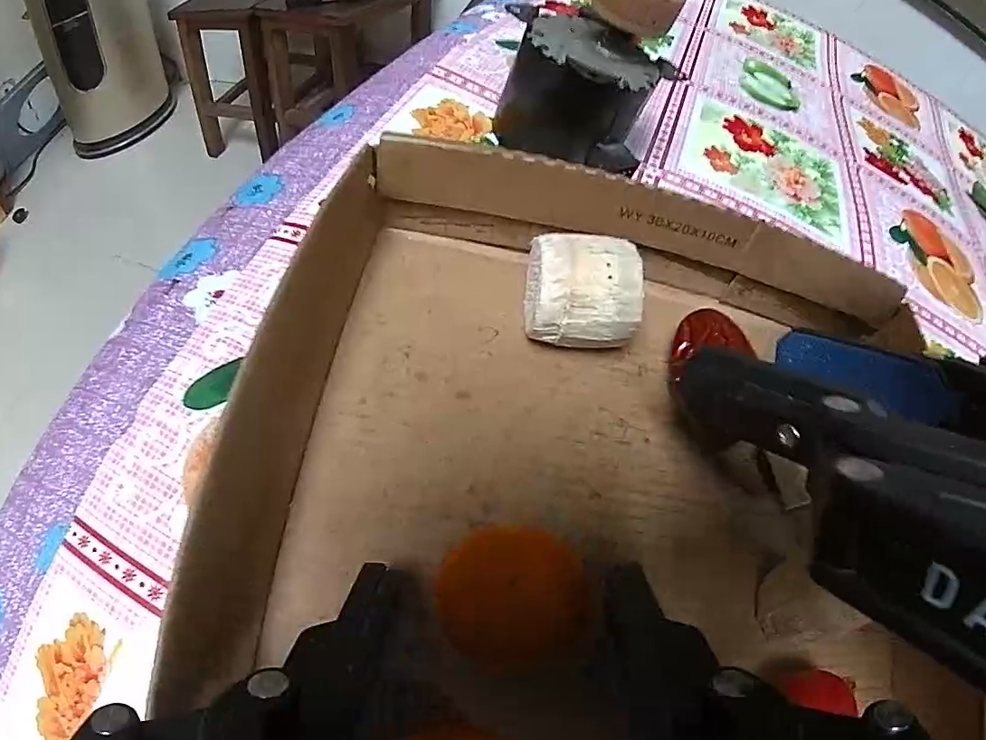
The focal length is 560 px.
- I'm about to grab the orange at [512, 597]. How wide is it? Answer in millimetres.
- 33 mm.
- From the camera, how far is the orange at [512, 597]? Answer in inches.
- 4.3 in.
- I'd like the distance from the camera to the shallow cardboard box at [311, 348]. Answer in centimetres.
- 14.2 cm.
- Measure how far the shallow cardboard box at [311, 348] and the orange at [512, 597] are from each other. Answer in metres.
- 0.083 m.
